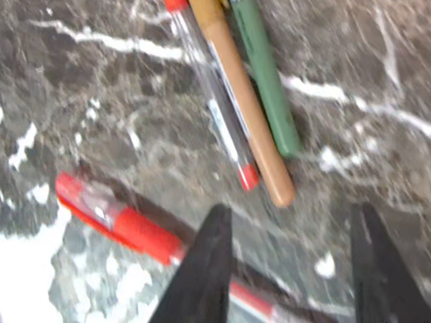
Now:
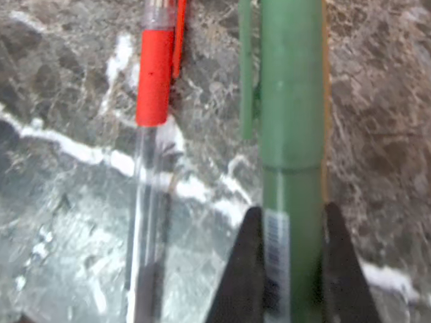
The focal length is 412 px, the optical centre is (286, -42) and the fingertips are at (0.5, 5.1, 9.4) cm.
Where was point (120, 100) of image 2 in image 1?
[144, 6]
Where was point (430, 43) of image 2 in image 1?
out of view
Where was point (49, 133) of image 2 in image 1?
[96, 35]
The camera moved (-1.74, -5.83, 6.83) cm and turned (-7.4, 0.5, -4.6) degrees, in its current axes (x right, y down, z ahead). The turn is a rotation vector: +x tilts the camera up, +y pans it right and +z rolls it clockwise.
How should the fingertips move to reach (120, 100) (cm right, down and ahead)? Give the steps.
Match in image 1: (144, 6)
Lens distortion: small
Without the rotation = (144, 6) rotated by (7.4, -0.5, 4.6) degrees = (139, -59)
Parallax in y = -59 - 100 = -159 px
Pixels from centre = -59 - (-42) = -17 px
Depth = (focal length × move down - pixels from centre × move ahead) / parallax = (412 × (-5.83) - (-17) × 6.83) / (-159) = (-2401.96 - (-116.11)) / (-159) = -2285.85 / (-159) = 14.4 cm
Right of the camera ≈ -5.8 cm
Down from the camera ≈ 4.6 cm
From the fingertips = (right, down, depth) - fingertips = (-5.8, 4.6, 14.4) - (0.5, 5.1, 9.4) = (-6.3, -0.5, 5.0) cm
Between the fingers? no
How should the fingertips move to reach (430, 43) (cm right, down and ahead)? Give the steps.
Match in image 1: out of view, so can't triangulate
Estimated depth ≈ 13.5 cm
Right of the camera ≈ 4.7 cm
Down from the camera ≈ 2.6 cm
From the fingertips = (right, down, depth) - fingertips = (4.7, 2.6, 13.5) - (0.5, 5.1, 9.4) = (4.2, -2.5, 4.1) cm
Between the fingers? no
